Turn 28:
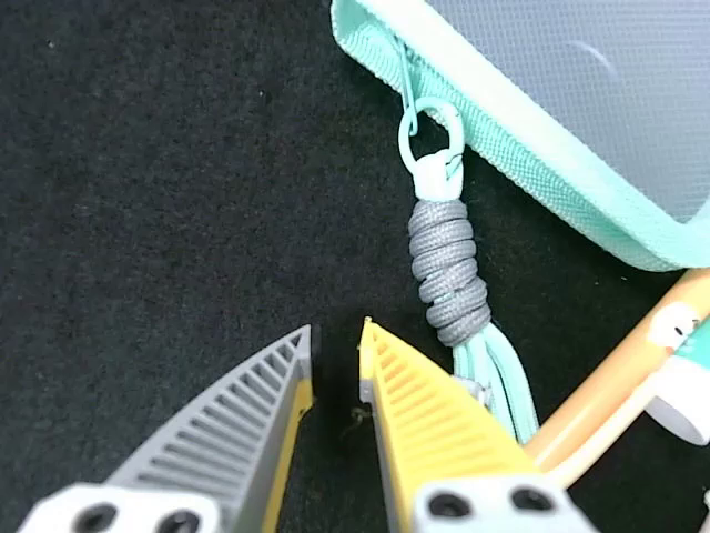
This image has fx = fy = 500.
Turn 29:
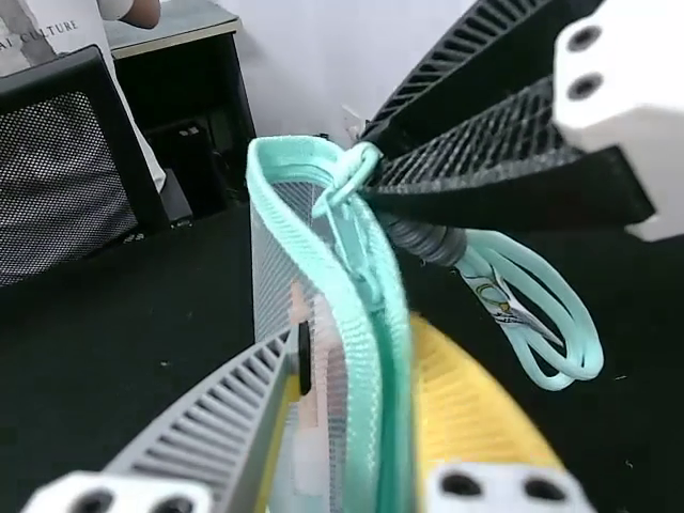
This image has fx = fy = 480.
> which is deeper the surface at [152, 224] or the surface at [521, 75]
The surface at [152, 224]
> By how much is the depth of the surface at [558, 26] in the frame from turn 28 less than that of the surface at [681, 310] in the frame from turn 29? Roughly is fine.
20 cm
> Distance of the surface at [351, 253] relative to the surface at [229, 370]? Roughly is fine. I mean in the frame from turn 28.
5 cm
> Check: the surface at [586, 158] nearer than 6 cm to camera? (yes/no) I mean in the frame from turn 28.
No
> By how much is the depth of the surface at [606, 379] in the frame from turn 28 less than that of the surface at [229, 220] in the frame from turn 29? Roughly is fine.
39 cm
